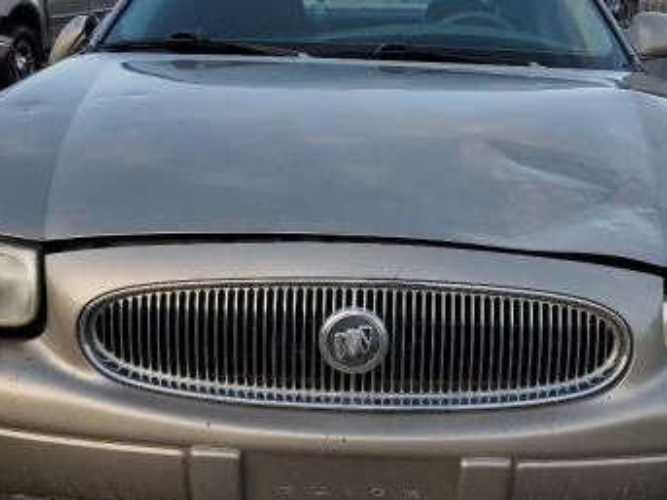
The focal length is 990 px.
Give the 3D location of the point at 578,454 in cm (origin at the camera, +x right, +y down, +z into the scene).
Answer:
(43, 36, 173)

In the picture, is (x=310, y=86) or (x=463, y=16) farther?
(x=463, y=16)

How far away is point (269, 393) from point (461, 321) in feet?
1.21

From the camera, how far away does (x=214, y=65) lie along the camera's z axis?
275 cm

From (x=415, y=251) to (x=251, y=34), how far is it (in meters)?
1.54

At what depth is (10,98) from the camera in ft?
8.16

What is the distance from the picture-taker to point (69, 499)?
188 centimetres

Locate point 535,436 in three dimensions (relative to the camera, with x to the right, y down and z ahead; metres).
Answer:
(0.35, 0.33, 1.73)

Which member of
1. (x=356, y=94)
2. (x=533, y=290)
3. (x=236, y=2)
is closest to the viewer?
(x=533, y=290)

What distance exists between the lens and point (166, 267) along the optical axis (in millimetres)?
1785

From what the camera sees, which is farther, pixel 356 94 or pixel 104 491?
pixel 356 94

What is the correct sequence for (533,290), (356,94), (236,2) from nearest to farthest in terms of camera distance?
(533,290)
(356,94)
(236,2)

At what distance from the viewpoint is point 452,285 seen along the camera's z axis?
1744 millimetres

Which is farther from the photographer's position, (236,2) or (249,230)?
(236,2)

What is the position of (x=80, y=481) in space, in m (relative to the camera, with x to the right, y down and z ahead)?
(-0.46, 0.42, 1.83)

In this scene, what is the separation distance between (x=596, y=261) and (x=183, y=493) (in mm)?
853

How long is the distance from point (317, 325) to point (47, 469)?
1.85 ft

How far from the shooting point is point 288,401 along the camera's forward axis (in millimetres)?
1772

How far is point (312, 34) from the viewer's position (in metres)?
3.10

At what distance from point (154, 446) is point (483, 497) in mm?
585

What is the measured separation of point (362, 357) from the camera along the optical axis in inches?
68.8

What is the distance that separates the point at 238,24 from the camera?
313cm

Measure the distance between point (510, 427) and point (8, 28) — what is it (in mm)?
8282
